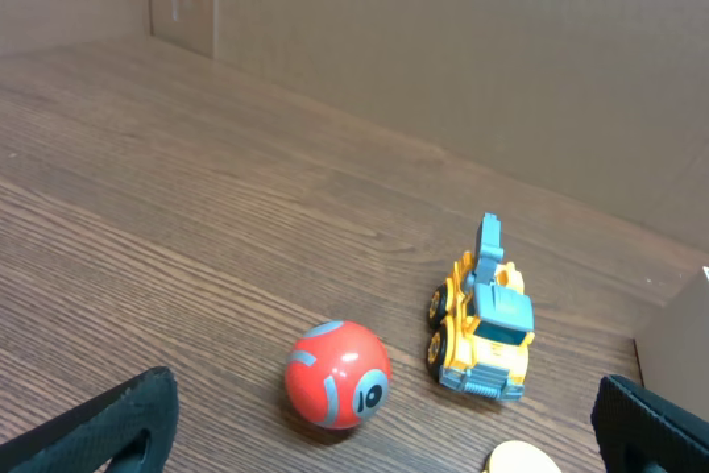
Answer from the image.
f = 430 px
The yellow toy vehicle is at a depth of 11 inches.
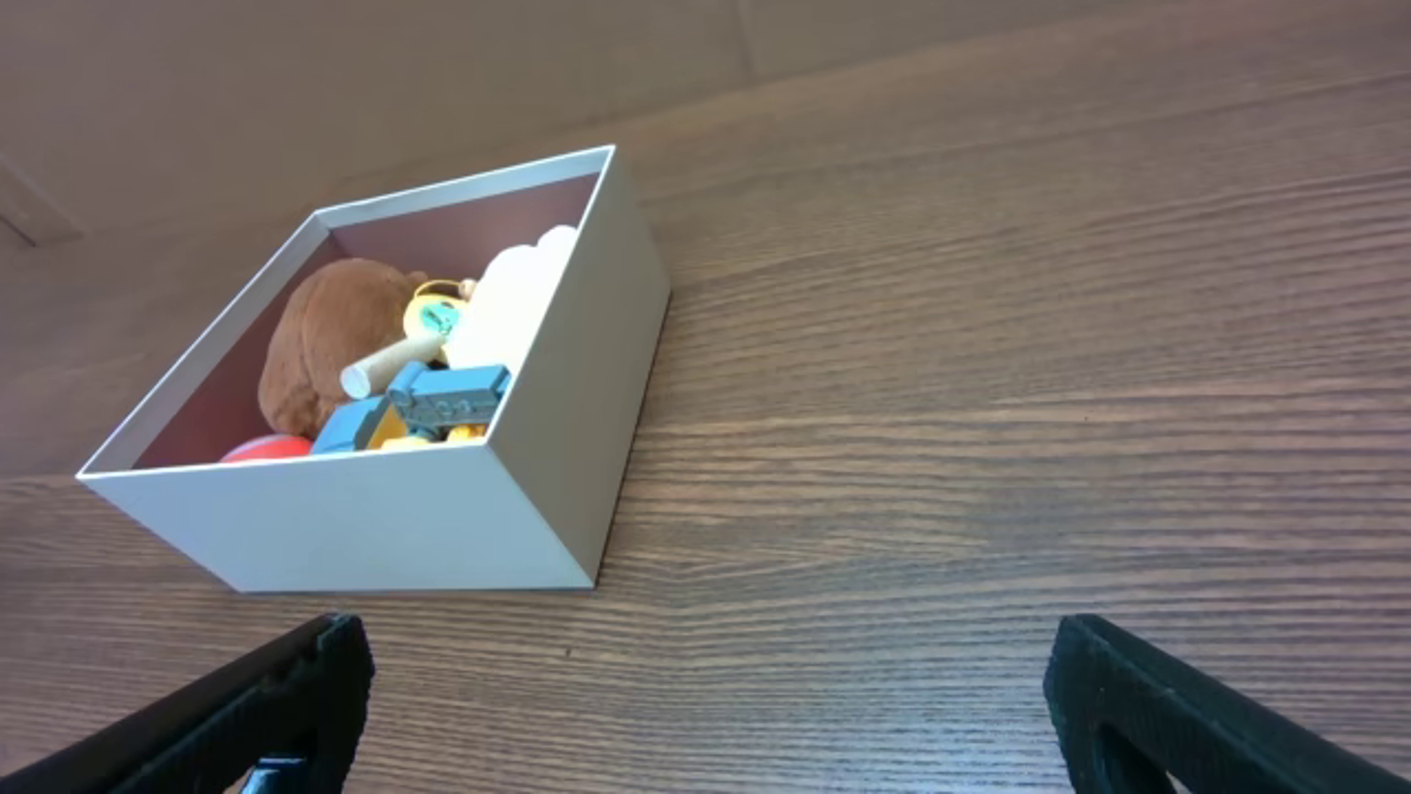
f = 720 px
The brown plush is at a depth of 13 inches.
